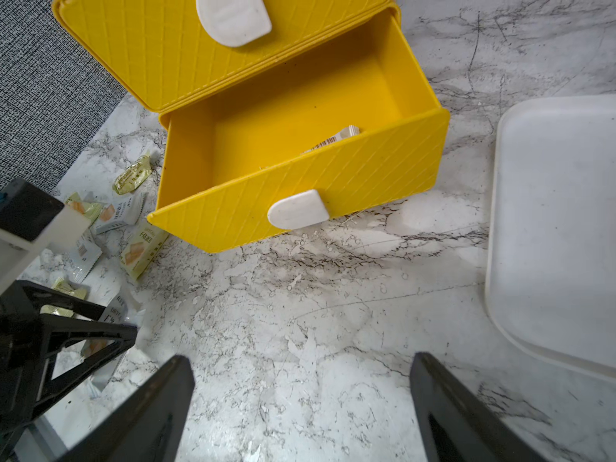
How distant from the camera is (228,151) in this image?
26.0 centimetres

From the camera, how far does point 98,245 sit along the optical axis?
41.1 cm

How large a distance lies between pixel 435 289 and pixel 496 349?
5.5 cm

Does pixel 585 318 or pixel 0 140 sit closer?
pixel 585 318

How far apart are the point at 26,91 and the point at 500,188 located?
0.870 m

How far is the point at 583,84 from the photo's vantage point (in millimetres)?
262

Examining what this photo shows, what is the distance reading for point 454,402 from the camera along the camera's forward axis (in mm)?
75

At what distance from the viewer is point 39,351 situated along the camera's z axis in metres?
0.179

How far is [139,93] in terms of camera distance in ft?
0.592

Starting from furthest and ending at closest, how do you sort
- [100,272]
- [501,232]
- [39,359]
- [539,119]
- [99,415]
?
[100,272] → [99,415] → [539,119] → [501,232] → [39,359]

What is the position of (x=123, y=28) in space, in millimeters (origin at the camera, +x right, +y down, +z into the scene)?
(-110, -112, 147)

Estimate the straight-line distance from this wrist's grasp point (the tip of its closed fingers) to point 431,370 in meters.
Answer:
0.044

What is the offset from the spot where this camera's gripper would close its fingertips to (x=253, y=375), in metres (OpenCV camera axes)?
(-0.049, 0.079, 0.150)

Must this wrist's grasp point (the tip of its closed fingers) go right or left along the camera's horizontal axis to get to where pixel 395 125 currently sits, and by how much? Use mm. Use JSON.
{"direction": "right", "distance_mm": 46}

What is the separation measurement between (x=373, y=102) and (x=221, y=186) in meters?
0.155

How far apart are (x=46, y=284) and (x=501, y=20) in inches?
29.91

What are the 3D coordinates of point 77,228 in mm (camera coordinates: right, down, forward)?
(-173, -2, 189)

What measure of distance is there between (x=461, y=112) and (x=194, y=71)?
278 mm

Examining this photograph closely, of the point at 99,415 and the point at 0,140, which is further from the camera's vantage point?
the point at 0,140

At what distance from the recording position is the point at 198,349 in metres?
0.276

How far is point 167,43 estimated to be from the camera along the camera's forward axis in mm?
157

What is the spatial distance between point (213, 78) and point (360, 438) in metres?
0.271

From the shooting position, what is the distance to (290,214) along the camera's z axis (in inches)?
6.56

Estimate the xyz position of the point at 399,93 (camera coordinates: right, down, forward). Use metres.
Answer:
(0.069, -0.098, 0.198)

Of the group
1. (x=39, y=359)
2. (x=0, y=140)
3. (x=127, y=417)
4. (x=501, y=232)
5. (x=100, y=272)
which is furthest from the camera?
(x=0, y=140)

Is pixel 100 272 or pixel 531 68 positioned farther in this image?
pixel 100 272

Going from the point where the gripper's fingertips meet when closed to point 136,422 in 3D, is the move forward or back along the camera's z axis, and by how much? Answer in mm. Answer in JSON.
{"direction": "back", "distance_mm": 29}
